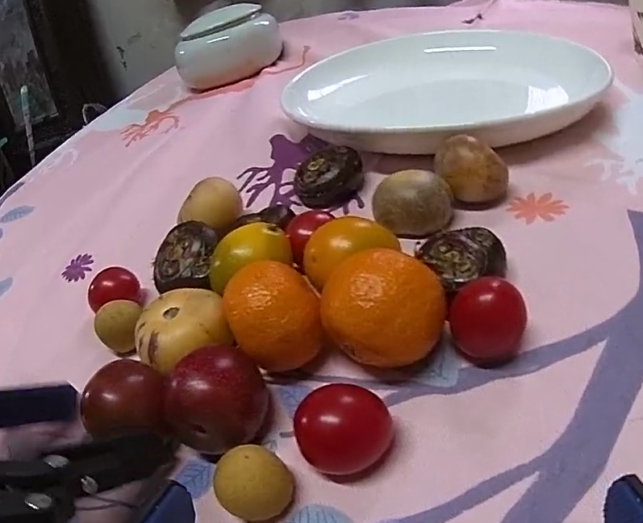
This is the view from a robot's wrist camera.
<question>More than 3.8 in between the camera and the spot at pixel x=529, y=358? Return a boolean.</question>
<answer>true</answer>
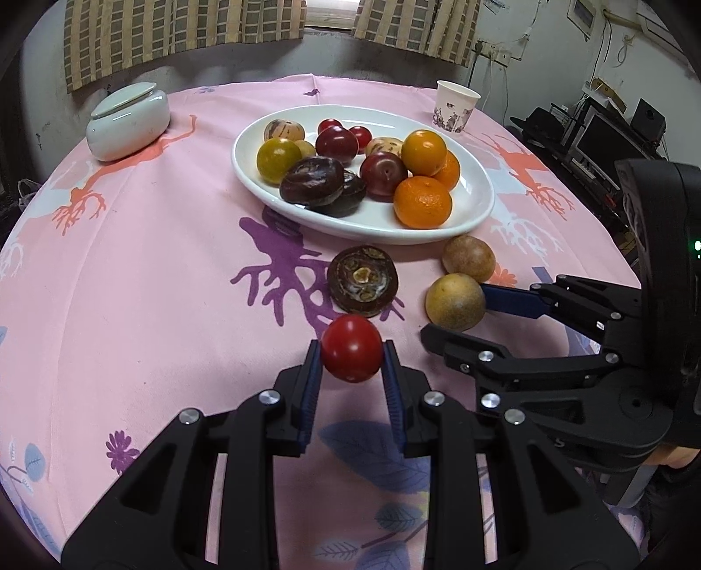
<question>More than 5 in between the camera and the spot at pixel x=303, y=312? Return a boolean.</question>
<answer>true</answer>
